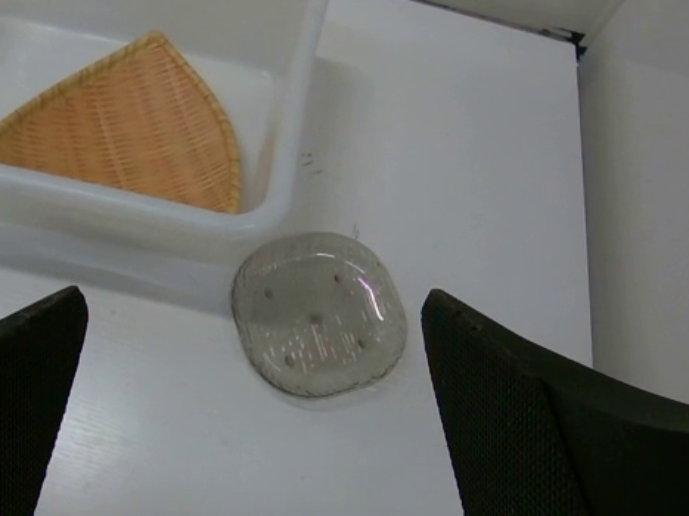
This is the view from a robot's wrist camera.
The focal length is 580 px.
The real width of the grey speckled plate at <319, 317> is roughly 5.7 in.
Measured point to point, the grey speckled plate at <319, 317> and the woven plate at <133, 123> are 10.2 in apart.
